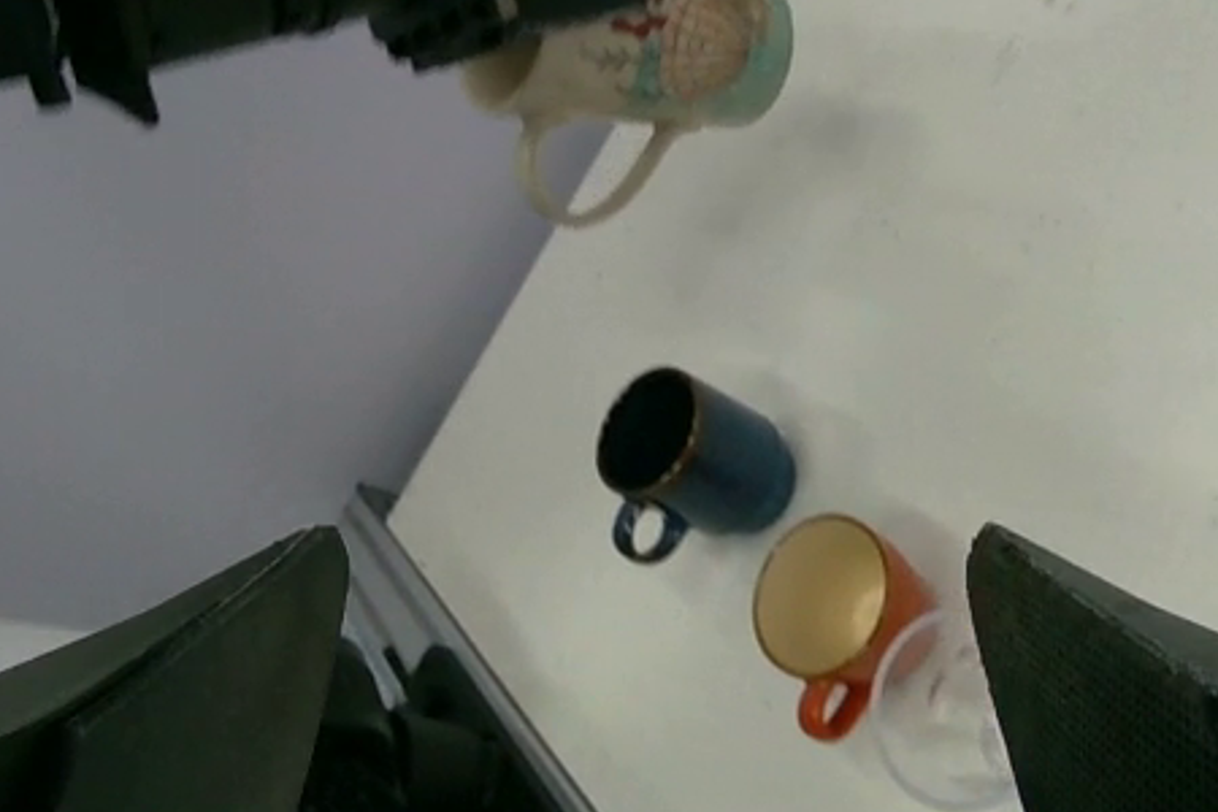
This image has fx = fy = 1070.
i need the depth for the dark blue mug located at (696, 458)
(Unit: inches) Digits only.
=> 18.0
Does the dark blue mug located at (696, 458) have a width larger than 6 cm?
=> Yes
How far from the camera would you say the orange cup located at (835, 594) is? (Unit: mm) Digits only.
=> 404
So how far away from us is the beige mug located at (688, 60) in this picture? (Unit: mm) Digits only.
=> 461
